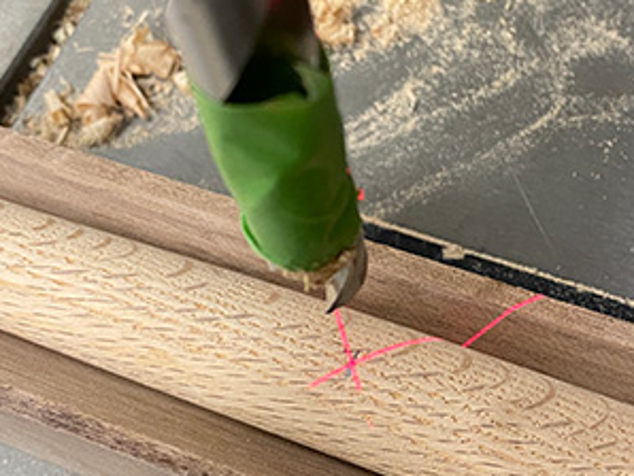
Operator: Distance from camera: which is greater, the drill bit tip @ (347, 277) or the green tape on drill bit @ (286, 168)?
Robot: The drill bit tip
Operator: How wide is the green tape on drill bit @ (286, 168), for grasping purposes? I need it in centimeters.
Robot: 1.9 centimeters
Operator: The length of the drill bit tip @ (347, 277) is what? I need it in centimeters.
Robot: 1.6 centimeters
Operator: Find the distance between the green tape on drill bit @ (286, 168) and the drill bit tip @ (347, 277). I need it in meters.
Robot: 0.042 meters
